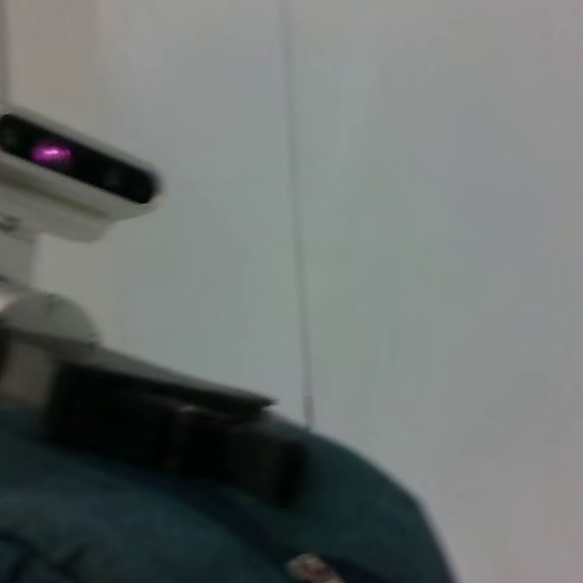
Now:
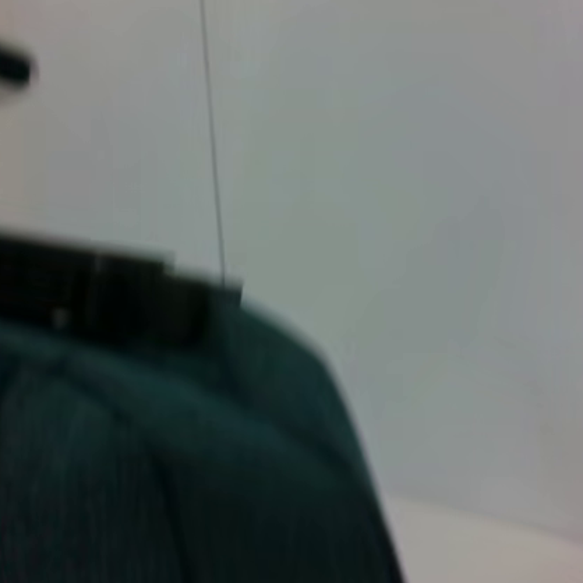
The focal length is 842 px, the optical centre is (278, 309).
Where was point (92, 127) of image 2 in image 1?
[189, 223]
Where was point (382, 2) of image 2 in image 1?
[489, 111]
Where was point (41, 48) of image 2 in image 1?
[143, 146]
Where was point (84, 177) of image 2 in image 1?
[179, 270]
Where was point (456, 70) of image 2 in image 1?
[567, 180]
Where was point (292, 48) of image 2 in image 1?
[393, 153]
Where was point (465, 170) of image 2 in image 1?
[576, 281]
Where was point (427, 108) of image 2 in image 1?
[535, 216]
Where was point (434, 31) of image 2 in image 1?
[543, 141]
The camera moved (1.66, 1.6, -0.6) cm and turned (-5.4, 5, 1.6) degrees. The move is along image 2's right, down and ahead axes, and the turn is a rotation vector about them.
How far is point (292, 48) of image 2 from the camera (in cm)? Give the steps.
Same point in image 1: (393, 153)
Lens distortion: small
With the camera's turn undone = (393, 153) rotated by (5.4, -5, -1.6) degrees = (315, 69)
Disparity in x = 315 − 292 = 23 px
Pixels from centre = 315 − 278 = 37 px
Depth = (focal length × move right − pixels from centre × move ahead) / disparity = (842 × 1.66 − 37 × (-0.6)) / 23 = (1397.72 − (-22.2)) / 23 = 1419.92 / 23 = 61.7 cm
